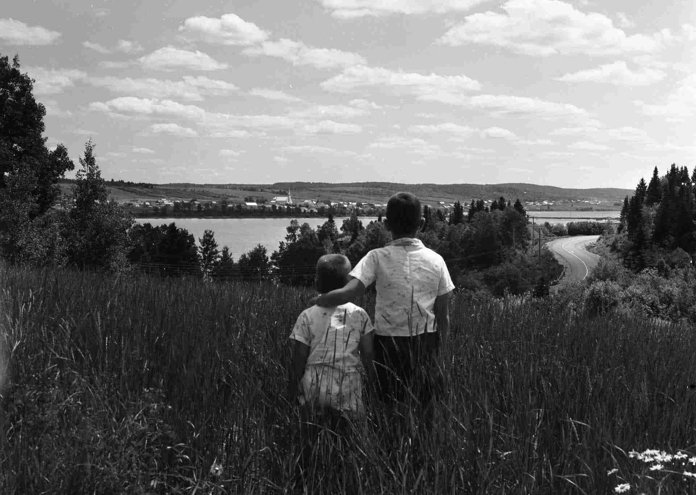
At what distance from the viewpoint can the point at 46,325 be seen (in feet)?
14.1

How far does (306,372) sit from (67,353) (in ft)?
4.38

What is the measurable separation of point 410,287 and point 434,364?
0.43 m

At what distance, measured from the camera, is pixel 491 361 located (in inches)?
153

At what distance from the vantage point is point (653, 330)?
6.44 metres

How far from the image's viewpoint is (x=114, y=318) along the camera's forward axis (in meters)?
4.43

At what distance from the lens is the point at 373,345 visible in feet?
11.5

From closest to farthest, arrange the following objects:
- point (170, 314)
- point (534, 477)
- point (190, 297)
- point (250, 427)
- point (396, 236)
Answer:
point (534, 477), point (250, 427), point (396, 236), point (170, 314), point (190, 297)

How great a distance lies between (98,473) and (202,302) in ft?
11.7

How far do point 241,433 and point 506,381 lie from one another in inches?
56.4

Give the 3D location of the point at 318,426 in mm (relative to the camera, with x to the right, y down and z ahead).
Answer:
(-128, 783, 2787)

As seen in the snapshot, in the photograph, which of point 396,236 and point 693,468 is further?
point 396,236

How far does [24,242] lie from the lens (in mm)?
30953

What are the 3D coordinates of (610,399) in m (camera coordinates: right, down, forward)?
(1.36, 0.79, 3.30)

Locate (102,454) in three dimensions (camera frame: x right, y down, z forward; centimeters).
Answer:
(-96, 81, 249)

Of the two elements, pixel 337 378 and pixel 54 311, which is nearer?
pixel 337 378

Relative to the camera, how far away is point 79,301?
5270 mm

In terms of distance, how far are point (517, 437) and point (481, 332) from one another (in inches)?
96.5

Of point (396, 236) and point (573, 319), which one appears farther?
point (573, 319)

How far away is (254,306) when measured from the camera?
5.57 m

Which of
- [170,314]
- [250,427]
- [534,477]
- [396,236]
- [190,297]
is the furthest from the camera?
[190,297]

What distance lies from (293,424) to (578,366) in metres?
1.75

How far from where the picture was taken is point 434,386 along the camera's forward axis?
311 centimetres
